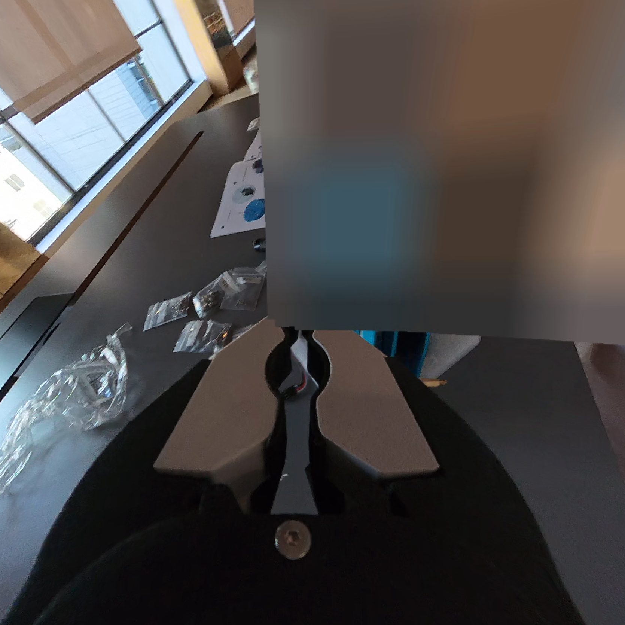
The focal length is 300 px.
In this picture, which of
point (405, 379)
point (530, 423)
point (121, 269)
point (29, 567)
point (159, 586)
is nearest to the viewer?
point (159, 586)

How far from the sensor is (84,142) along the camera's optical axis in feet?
12.022

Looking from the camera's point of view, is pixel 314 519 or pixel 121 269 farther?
pixel 121 269

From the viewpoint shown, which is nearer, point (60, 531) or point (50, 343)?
point (60, 531)

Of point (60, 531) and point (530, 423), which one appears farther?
point (530, 423)

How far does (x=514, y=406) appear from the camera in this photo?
200 mm

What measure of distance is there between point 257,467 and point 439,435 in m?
0.044

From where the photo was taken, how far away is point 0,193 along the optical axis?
2845 millimetres

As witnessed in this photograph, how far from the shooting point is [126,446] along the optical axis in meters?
0.066

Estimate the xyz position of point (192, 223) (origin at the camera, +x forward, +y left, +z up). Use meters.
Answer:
(0.492, 0.195, 0.143)

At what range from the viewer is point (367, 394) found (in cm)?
8.2

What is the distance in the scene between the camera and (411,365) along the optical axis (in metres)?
0.157

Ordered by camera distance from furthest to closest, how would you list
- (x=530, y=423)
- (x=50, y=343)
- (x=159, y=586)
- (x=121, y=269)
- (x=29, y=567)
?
(x=121, y=269) > (x=50, y=343) > (x=29, y=567) > (x=530, y=423) > (x=159, y=586)

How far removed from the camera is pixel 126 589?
4.2 cm

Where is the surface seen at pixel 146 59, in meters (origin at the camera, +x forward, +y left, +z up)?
(4.701, 2.523, 3.808)

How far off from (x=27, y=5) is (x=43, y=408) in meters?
4.848

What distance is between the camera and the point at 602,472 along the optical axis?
0.168 meters

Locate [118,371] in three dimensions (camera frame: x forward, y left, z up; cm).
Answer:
(32.3, 21.5, -6.5)

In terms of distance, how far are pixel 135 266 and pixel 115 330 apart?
131 mm

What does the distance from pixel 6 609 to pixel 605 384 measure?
1.474 feet

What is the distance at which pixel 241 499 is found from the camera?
0.071 meters

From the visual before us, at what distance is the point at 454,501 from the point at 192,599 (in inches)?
1.91

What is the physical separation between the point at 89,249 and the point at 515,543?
2.248 feet
